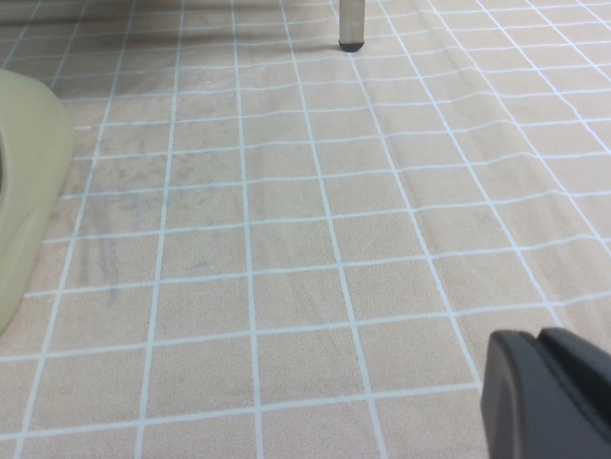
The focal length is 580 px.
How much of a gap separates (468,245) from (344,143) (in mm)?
122

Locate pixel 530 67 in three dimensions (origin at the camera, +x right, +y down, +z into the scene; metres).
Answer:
(0.184, -0.133, 0.482)

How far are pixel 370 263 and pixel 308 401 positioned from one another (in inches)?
3.60

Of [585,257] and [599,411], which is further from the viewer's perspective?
[585,257]

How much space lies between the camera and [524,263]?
12.39 inches

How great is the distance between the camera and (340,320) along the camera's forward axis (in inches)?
11.30

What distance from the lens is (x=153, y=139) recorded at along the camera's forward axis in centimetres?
41.1

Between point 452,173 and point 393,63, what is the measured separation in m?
0.158

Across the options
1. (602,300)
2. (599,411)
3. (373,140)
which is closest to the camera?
(599,411)

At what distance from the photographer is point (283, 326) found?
11.21 inches

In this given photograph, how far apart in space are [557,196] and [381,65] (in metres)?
0.198

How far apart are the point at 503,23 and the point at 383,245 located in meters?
0.329

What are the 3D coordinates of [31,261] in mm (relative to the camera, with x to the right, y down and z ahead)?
(-148, 17, 308)

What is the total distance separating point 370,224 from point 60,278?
0.579ft

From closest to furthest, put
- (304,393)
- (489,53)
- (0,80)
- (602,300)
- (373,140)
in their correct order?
(304,393)
(602,300)
(0,80)
(373,140)
(489,53)

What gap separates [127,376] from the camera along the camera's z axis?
0.264 m

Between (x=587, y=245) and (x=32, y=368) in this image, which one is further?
(x=587, y=245)

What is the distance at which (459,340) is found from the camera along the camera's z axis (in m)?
0.278

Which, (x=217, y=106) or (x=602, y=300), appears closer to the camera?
(x=602, y=300)

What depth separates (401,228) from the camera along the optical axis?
13.27 inches

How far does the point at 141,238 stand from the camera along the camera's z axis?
0.333 m

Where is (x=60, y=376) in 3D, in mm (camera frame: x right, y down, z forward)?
(-113, 68, 264)

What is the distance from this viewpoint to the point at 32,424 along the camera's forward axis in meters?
0.246
